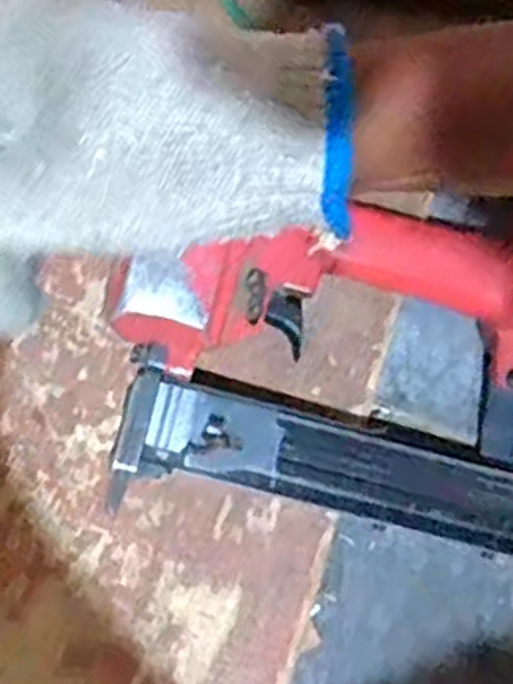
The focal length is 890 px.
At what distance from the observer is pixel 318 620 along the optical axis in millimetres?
496

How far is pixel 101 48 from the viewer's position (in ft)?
0.714

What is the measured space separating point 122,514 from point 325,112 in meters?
0.311

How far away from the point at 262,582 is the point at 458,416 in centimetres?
14.2

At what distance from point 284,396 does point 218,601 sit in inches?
4.46

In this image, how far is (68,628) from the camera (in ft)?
1.541

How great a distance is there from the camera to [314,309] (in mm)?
494

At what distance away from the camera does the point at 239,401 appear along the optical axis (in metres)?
0.464

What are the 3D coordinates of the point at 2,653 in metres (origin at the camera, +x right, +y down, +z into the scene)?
(-0.132, 0.160, 0.464)

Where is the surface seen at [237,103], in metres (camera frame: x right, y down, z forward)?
(-0.005, -0.059, 0.217)

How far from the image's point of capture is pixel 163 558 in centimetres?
48.0

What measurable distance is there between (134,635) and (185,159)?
32.6 centimetres

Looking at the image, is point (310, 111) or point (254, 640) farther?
point (254, 640)

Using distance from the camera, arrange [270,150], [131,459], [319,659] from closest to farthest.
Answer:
[270,150] → [131,459] → [319,659]

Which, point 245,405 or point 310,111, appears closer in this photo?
point 310,111

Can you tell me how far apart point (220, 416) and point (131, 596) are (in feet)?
0.352

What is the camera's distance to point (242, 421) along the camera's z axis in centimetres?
46.4

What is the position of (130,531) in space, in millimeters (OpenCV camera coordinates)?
(-68, 101, 480)

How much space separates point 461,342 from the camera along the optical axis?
20.28 inches

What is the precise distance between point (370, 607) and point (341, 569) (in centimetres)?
2.5

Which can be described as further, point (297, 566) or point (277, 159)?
point (297, 566)

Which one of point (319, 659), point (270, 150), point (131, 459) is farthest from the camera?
point (319, 659)

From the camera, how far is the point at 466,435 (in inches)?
20.15
